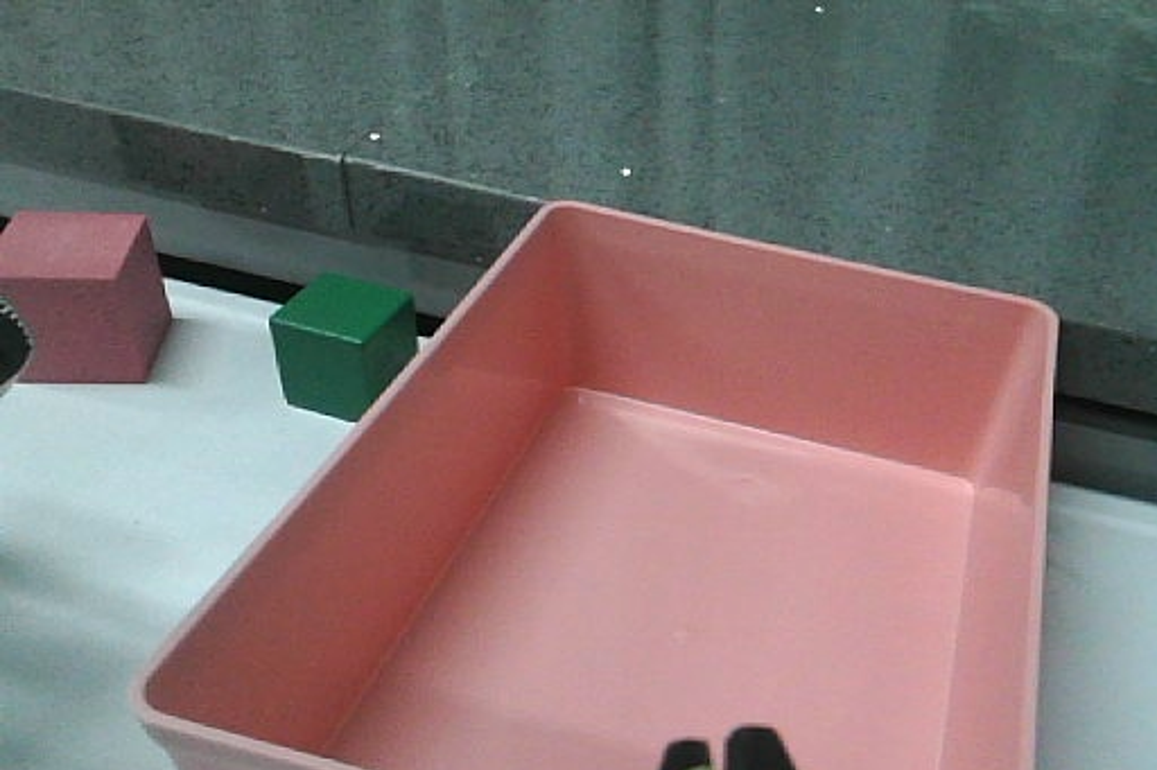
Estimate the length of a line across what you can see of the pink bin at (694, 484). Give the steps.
True span ≈ 25.0 cm
Edges: (235, 568), (1039, 612)
Apparent span = sqrt((1039 - 235)^2 + (612 - 568)^2) = 805 px
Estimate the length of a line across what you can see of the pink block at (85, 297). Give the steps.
True span ≈ 8.1 cm
Edges: (85, 213), (85, 380)
Apparent span = 380 - 213 = 167 px
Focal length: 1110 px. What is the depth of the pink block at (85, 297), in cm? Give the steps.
Distance = focal length * true span / apparent span = 1110 * 8.1 / 167 = 53.8 cm
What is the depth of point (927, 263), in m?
0.536
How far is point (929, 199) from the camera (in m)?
0.590
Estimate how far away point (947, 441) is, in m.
0.550
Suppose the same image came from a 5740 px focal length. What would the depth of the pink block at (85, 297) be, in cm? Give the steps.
Distance = focal length * true span / apparent span = 5740 * 8.1 / 167 = 278.4 cm
